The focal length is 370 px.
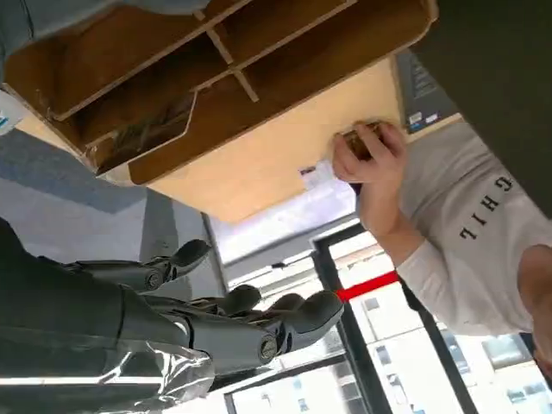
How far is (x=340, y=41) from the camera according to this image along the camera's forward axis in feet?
0.701

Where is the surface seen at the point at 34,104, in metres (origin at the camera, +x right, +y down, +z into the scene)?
(-0.128, -0.054, 0.186)

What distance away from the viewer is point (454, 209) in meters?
0.821

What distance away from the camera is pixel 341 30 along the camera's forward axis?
0.215m

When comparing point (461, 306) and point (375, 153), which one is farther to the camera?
point (461, 306)

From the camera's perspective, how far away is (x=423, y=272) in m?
0.808

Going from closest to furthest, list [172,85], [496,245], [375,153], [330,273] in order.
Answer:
1. [172,85]
2. [375,153]
3. [496,245]
4. [330,273]

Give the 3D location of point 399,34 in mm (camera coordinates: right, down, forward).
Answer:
(64, -91, 202)

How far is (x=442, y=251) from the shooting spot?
0.823m

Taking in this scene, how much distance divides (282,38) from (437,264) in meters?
0.732

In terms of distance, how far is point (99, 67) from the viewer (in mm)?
196

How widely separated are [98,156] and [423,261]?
732mm

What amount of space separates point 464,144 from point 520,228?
0.208 metres

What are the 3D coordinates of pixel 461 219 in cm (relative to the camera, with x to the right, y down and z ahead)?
(38.3, 2.6, 81.1)

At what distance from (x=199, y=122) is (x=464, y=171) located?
0.760m

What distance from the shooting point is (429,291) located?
81.2 centimetres

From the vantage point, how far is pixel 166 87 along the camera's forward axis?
0.680 feet

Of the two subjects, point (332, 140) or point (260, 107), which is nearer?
point (260, 107)

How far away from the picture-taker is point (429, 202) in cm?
87.2

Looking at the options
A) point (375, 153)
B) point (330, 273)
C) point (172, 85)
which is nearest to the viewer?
point (172, 85)

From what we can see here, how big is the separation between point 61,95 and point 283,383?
12.369 feet

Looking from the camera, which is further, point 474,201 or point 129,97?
point 474,201

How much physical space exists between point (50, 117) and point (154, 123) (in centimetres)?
6.0
